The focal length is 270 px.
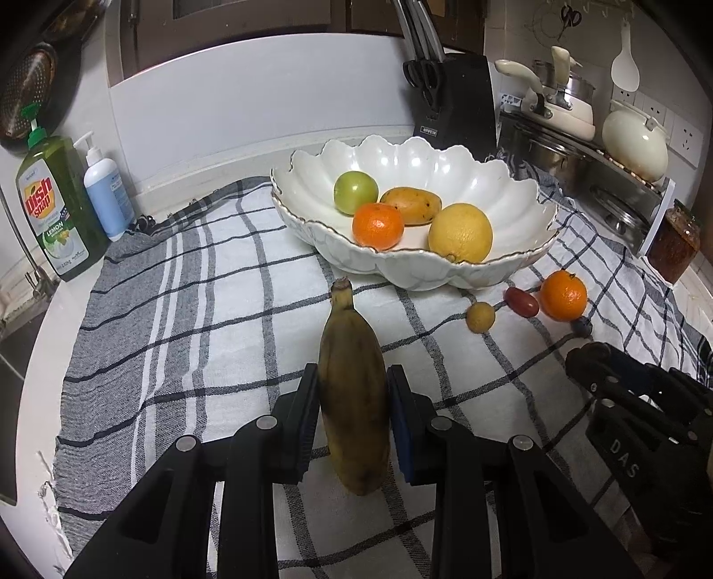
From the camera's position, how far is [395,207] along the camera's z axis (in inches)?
9.97

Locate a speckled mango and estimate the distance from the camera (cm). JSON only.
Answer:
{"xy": [411, 205], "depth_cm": 25.3}

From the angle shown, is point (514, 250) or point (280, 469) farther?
point (514, 250)

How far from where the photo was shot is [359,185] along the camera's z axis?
0.26m

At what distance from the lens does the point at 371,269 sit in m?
0.18

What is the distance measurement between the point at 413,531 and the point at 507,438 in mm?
80

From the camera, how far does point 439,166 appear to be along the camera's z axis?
33.0 centimetres

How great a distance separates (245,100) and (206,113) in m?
0.06

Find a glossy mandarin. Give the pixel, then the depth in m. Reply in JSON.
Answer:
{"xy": [378, 225], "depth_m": 0.226}

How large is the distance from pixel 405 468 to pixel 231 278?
225mm

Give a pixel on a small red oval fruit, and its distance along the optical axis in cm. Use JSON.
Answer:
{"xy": [521, 301], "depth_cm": 19.6}

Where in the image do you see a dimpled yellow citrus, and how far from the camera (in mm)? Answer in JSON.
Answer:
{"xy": [460, 233], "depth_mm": 194}

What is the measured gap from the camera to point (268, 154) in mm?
387

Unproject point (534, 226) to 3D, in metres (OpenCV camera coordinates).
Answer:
(0.180, -0.076, 0.221)

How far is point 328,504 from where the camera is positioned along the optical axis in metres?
0.12

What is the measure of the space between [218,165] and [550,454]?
1.742 feet

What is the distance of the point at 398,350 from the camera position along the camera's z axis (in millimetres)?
184

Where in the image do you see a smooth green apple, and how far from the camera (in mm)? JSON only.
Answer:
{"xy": [355, 192], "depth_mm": 263}

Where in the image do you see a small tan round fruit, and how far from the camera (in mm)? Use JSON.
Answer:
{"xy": [481, 316], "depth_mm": 182}

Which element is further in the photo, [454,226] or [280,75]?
[280,75]

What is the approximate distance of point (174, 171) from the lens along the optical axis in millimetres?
343

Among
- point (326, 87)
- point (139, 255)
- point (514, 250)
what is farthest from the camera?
point (326, 87)

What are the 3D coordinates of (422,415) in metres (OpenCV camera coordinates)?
(0.023, 0.037, 0.081)
